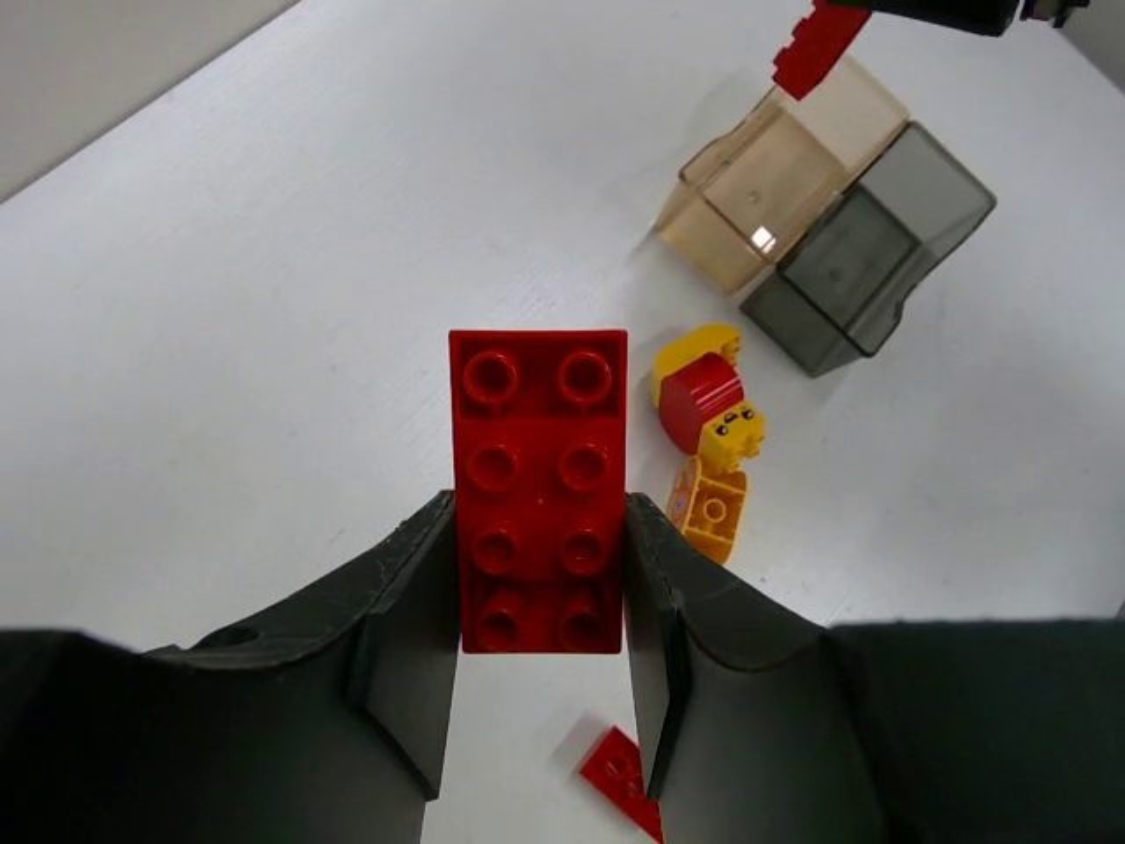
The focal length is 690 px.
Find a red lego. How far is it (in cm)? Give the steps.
Position in the image: (540, 396)
Endpoints: (538, 333), (538, 651)
Size in pixels = 651 - 333 = 318 px
Actual size: about 6.1 cm
Distance from the camera = focal length * actual size / size in pixels = 690 * 6.1 / 318 = 13.2 cm
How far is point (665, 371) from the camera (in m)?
0.412
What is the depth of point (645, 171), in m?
0.477
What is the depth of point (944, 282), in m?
0.507
